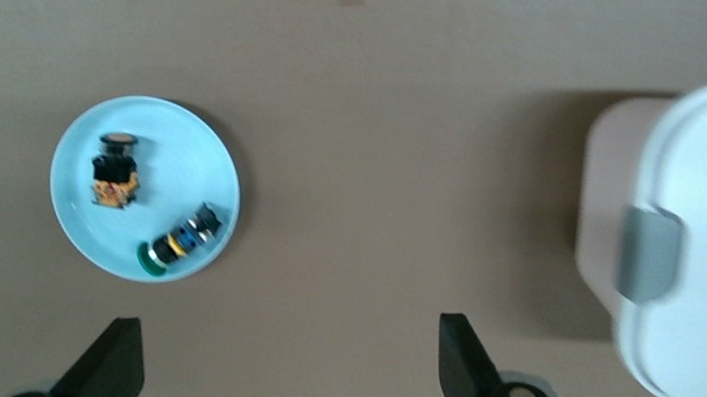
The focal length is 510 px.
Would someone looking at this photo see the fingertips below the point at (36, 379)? no
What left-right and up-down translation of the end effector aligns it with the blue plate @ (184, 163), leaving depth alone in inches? 5.1 inches left, 0.2 inches up
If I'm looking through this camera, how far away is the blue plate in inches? 19.6 inches
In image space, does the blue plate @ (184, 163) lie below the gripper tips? no
